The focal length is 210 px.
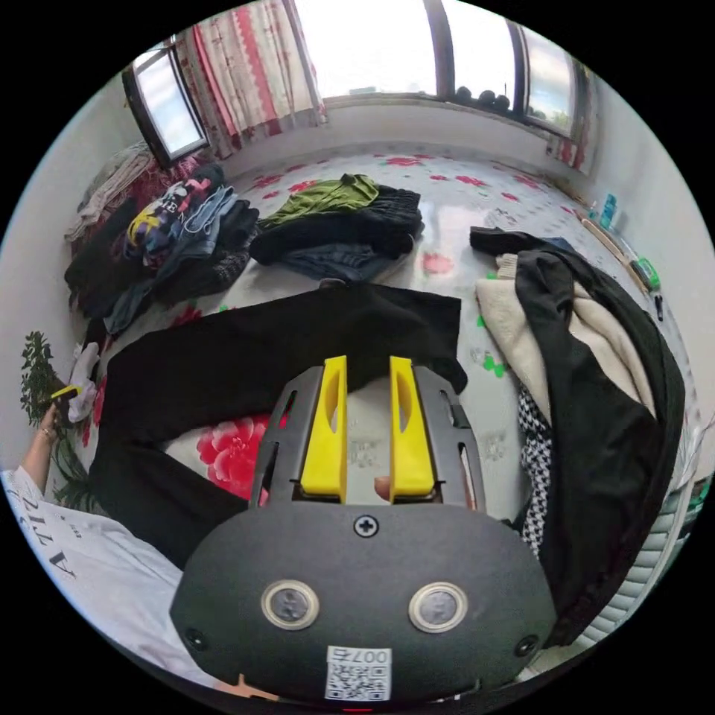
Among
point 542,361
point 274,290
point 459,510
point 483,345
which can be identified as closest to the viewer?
point 459,510

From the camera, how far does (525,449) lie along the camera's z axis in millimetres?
217

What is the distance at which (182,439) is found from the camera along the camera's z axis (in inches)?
11.44

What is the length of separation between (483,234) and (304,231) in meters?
0.384

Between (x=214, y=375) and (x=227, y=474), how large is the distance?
0.565 feet

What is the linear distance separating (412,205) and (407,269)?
131 millimetres

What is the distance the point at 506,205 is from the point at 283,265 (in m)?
0.805

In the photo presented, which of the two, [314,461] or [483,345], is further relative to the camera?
[483,345]

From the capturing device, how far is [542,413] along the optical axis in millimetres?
217

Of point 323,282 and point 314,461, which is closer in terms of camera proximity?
point 314,461

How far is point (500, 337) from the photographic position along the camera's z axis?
0.947 feet

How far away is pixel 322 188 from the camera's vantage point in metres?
0.406

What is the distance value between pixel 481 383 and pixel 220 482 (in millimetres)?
437

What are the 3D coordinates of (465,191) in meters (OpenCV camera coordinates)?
(0.397, -0.638, 0.557)

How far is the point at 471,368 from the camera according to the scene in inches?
11.59

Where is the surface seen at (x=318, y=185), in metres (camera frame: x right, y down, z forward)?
(-0.106, -0.465, 0.421)

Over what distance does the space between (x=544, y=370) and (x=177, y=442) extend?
620mm

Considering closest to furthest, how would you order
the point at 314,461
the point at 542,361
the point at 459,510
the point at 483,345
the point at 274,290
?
the point at 459,510, the point at 314,461, the point at 542,361, the point at 483,345, the point at 274,290

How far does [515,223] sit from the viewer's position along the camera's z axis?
46.0 centimetres

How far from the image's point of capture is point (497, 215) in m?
0.478

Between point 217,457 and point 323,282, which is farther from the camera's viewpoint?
point 323,282

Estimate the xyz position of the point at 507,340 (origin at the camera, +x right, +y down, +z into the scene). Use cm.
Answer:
(23.4, -3.6, 27.9)

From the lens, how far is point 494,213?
484 millimetres
